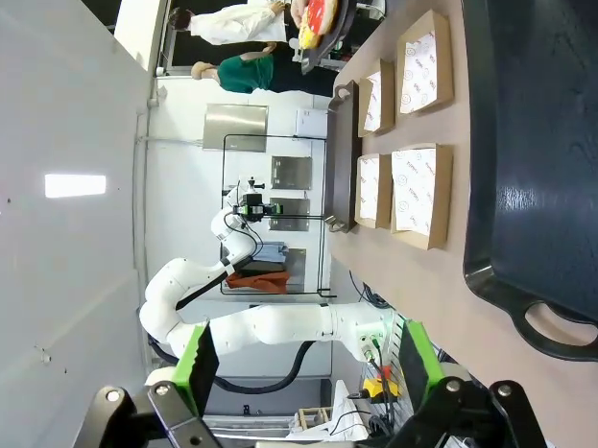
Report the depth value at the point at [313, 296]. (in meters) 4.245 meters or so.
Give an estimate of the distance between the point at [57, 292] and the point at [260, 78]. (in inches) It's about 93.1 inches.
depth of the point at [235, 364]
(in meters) Looks like 4.314 meters.
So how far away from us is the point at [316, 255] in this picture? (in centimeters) Looks like 429.8 centimeters.
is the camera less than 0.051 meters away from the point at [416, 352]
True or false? False
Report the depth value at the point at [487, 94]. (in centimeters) The point at [487, 94] sits about 32.7 centimeters away.
